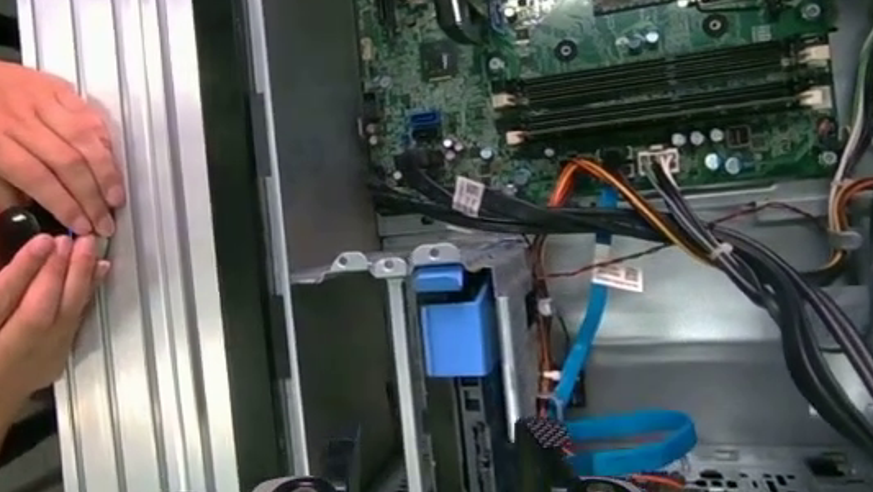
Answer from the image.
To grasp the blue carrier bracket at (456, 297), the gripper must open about 28 mm.
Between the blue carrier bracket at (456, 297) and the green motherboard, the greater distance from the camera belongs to the green motherboard.
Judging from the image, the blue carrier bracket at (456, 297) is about 41 mm long.
